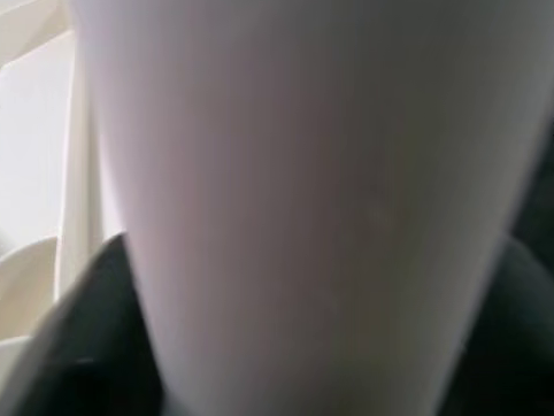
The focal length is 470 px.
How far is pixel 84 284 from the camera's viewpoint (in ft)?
0.216

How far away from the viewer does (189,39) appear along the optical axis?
50mm

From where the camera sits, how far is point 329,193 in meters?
0.055

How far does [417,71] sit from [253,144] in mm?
20

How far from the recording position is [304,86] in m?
0.050

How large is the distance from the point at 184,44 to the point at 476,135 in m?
0.040

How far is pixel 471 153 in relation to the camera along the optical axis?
63 mm

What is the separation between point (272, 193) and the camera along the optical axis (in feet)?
0.182

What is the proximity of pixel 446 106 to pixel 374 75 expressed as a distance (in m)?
0.011

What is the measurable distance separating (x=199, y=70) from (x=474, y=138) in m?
0.037

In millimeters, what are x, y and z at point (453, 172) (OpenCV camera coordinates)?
(23, -5, 60)

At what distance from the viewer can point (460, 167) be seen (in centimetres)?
6.1

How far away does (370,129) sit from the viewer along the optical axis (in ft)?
0.172

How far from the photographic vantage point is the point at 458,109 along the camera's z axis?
56mm

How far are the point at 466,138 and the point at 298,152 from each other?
2.3 centimetres

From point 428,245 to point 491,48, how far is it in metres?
0.026

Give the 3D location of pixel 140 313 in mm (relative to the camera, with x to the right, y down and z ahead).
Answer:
(-19, 15, 64)

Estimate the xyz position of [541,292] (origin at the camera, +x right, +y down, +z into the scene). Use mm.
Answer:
(38, 12, 68)
